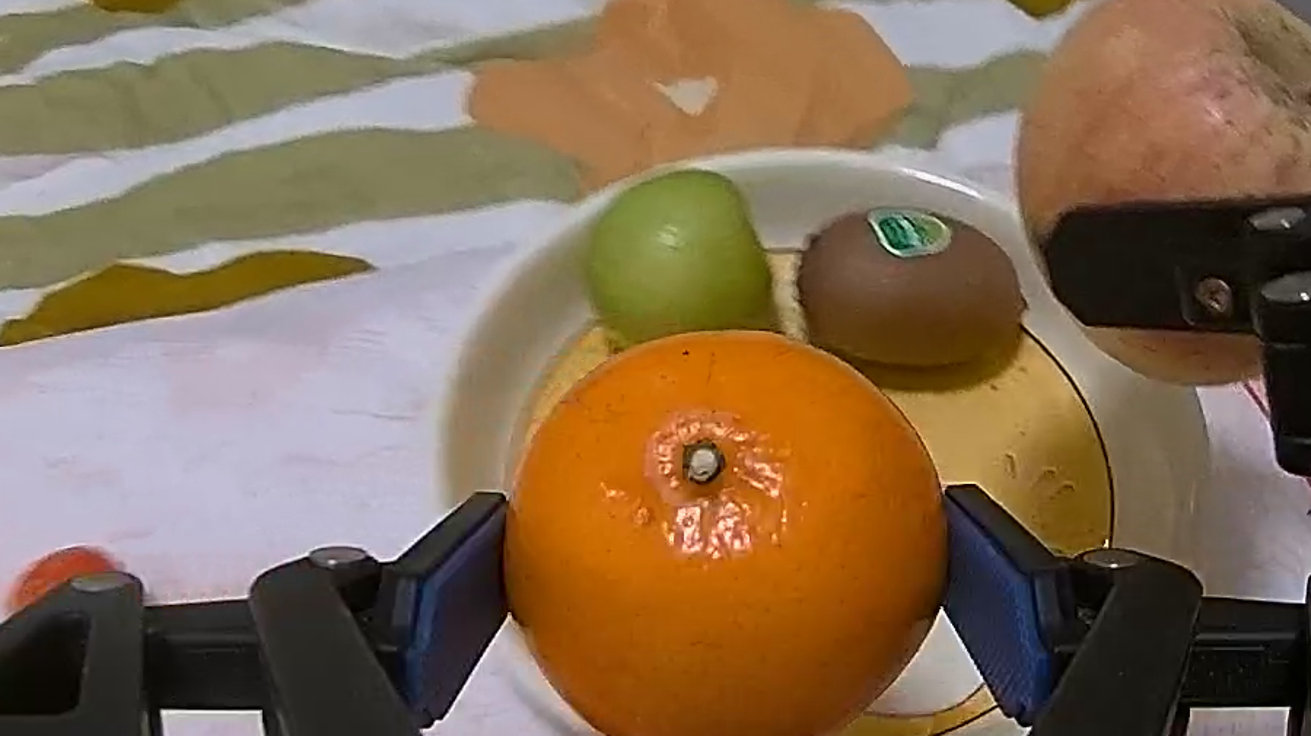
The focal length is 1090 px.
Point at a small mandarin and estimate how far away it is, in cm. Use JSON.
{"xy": [726, 539], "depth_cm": 12.1}
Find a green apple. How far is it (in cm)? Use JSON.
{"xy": [677, 257], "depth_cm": 28.4}
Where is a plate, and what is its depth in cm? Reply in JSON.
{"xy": [1098, 453], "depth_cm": 28.6}
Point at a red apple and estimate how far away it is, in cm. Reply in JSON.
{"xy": [1187, 86], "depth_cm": 15.2}
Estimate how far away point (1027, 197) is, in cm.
17.6
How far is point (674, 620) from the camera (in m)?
0.119
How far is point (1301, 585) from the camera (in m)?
0.265
